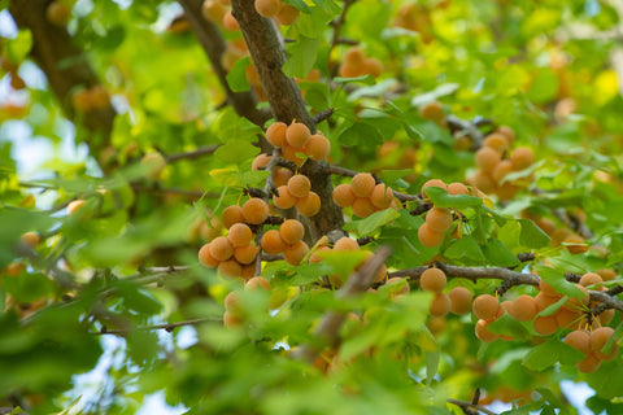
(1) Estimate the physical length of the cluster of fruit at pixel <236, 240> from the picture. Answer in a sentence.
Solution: A ruler laid along the cluster of fruit at pixel <236, 240> would read about 8.1 centimetres.
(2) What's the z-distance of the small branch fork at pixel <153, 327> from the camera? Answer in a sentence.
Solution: The small branch fork at pixel <153, 327> sits 95.1 centimetres from the camera.
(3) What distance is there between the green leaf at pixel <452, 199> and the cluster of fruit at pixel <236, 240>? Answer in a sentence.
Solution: The actual distance between the green leaf at pixel <452, 199> and the cluster of fruit at pixel <236, 240> is close to 20.9 centimetres.
